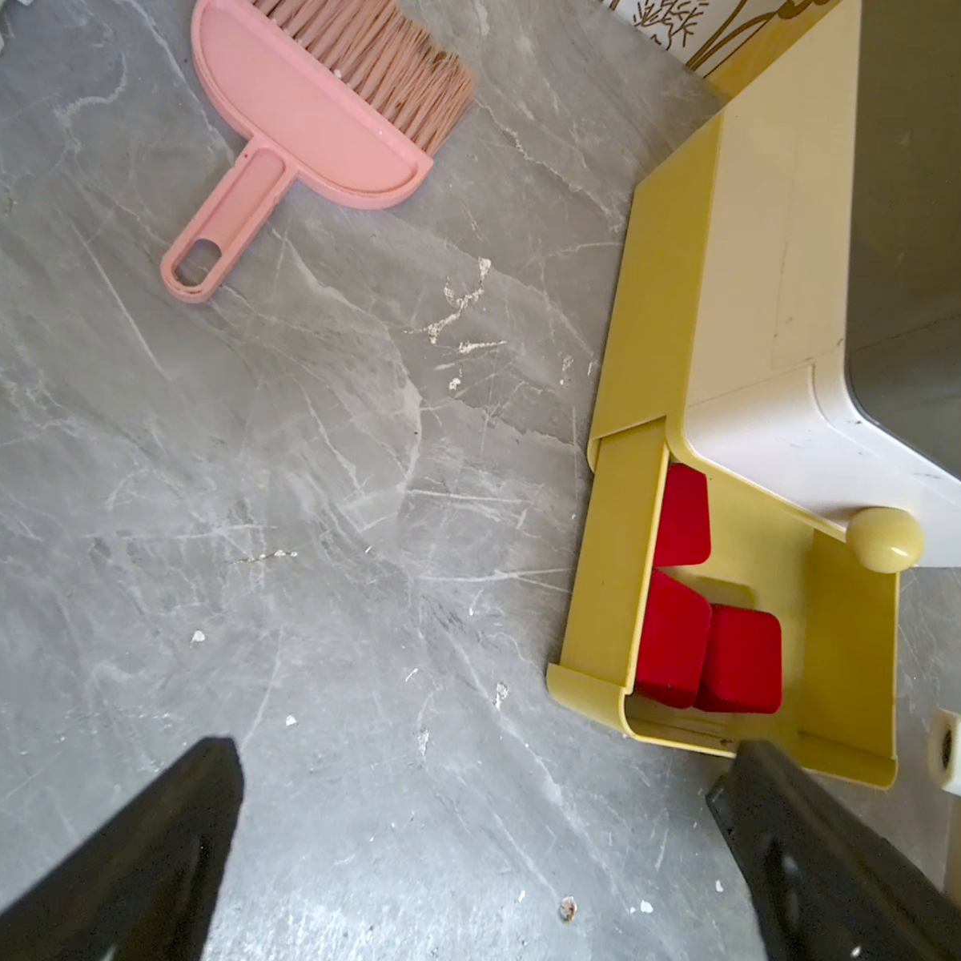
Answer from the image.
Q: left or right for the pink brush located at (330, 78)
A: left
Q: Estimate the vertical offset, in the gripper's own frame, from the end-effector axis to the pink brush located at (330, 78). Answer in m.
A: up 0.128 meters
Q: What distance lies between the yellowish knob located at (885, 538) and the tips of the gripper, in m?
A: about 0.232 meters
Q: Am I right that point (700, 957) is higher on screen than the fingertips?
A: no
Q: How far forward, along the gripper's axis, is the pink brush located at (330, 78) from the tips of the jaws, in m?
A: about 0.254 meters
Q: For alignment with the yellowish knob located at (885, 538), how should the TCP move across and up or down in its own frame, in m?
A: right 0.181 meters, down 0.047 meters
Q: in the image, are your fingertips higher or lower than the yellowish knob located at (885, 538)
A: lower
